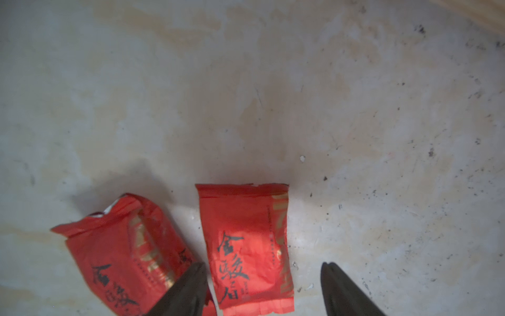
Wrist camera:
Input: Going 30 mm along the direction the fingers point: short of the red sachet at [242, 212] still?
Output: No.
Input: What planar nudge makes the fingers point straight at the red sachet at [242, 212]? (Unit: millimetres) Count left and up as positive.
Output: 9, 19
